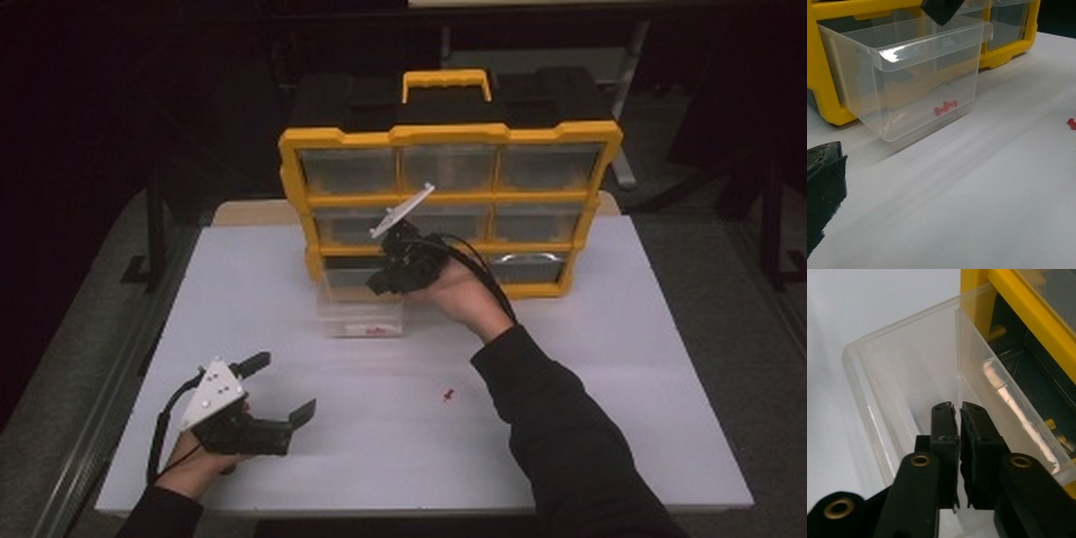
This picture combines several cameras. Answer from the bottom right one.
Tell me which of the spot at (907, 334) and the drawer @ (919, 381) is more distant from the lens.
The drawer @ (919, 381).
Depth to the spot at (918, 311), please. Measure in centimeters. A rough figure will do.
29 cm.
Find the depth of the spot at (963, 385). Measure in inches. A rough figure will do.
9 in.
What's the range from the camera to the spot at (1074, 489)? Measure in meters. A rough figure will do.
0.17 m.
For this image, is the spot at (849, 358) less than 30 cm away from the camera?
Yes.
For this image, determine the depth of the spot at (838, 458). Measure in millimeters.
216 mm.
